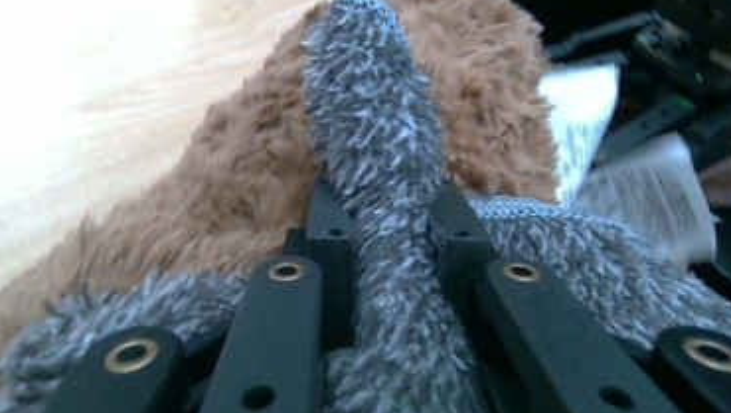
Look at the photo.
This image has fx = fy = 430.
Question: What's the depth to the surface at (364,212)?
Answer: I'd estimate 0.095 metres.

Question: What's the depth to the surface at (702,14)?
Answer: I'd estimate 0.162 metres.

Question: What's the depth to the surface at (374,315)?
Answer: I'd estimate 0.080 metres.

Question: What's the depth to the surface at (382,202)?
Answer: I'd estimate 0.095 metres.

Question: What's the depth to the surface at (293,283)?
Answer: I'd estimate 0.074 metres.

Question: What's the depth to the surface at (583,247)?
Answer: I'd estimate 0.101 metres.

